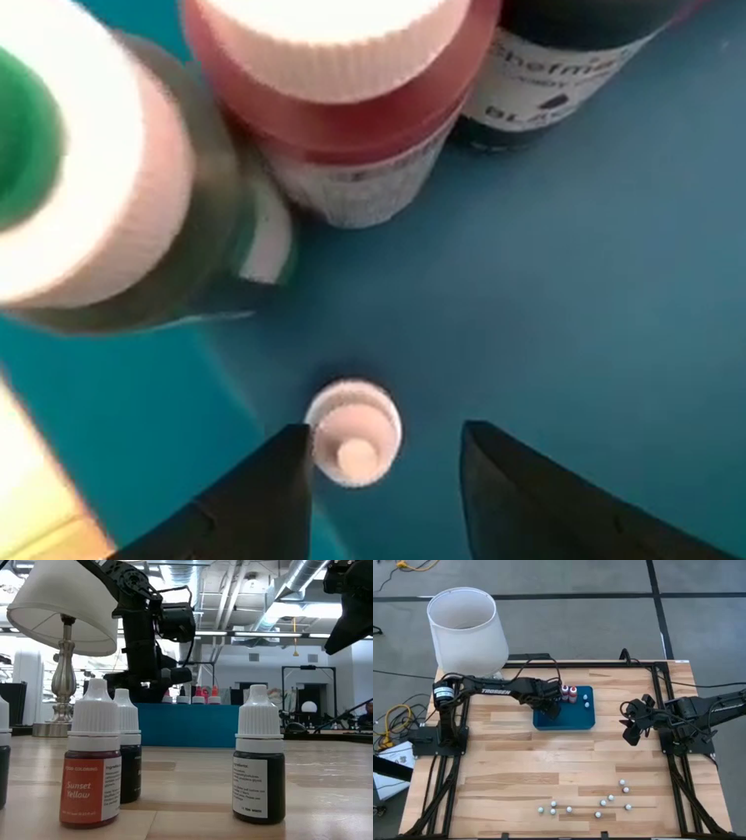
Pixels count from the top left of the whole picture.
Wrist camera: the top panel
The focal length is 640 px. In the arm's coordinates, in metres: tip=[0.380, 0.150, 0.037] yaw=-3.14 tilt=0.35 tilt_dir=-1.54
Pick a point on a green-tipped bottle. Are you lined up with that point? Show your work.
Green-tipped bottle: pixel (71, 200)
Going straight down, the gripper lands at: (386, 444)
Error right in the image: about -0.031 m
Error up in the image: about 0.030 m
Image right, in the arm's axes = (cos(yaw), sin(yaw)) = (cos(-3.14), sin(-3.14)) = (-1.000, -0.002)
Image up, in the arm's axes = (-sin(yaw), cos(yaw)) = (0.002, -1.000)
Move = error right * image right + error up * image up = -0.031 * (-1.000, -0.002) + 0.030 * (0.002, -1.000) = (0.031, -0.030) m
Target = tip + move = (0.380, 0.150) + (0.031, -0.030) = (0.411, 0.120) m
Distance to move = sqrt(0.031^2 + (-0.030)^2) = 0.043 m
Lined up (within 0.02 m)? 0.043 >= 0.02, so no
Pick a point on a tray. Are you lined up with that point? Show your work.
Tray: pixel (683, 278)
Going straight down, the gripper lands at: (386, 444)
Error right in the image: about 0.068 m
Error up in the image: about 0.034 m
Image right, in the arm's axes = (cos(yaw), sin(yaw)) = (cos(-3.14), sin(-3.14)) = (-1.000, -0.002)
Image up, in the arm's axes = (-sin(yaw), cos(yaw)) = (0.002, -1.000)
Move = error right * image right + error up * image up = 0.068 * (-1.000, -0.002) + 0.034 * (0.002, -1.000) = (-0.068, -0.034) m
Target = tip + move = (0.380, 0.150) + (-0.068, -0.034) = (0.312, 0.116) m
Distance to move = sqrt((-0.068)^2 + (-0.034)^2) = 0.076 m
Lined up (within 0.02 m)? 0.076 >= 0.02, so no
